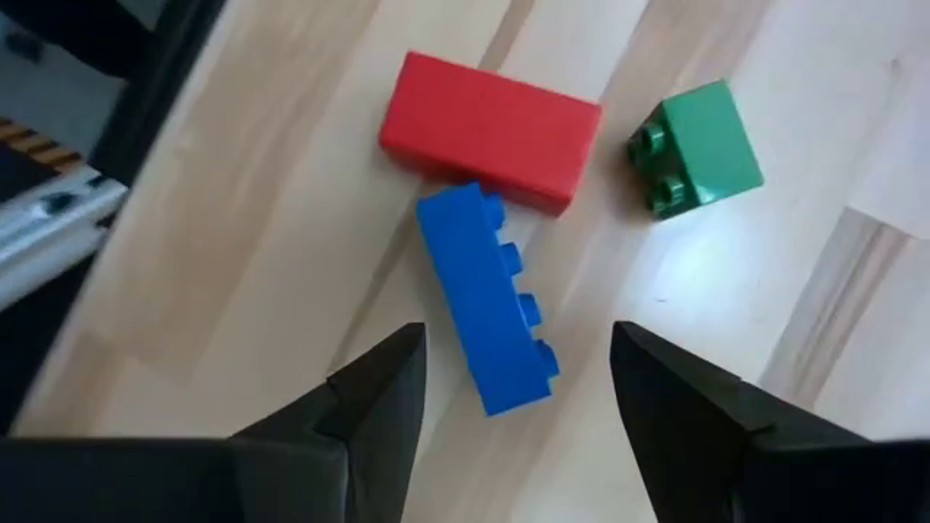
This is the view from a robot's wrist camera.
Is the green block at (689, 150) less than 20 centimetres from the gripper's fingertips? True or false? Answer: true
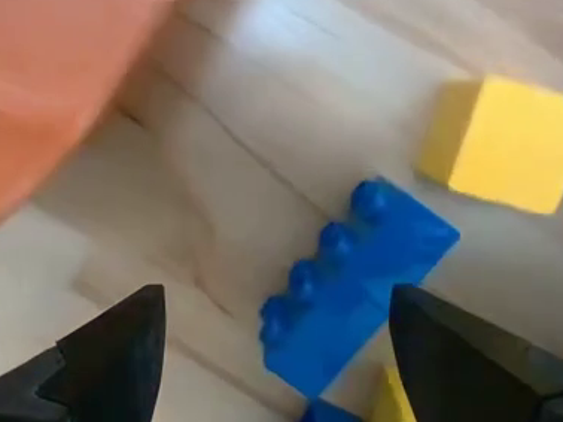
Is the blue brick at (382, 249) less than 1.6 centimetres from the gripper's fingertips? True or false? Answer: false
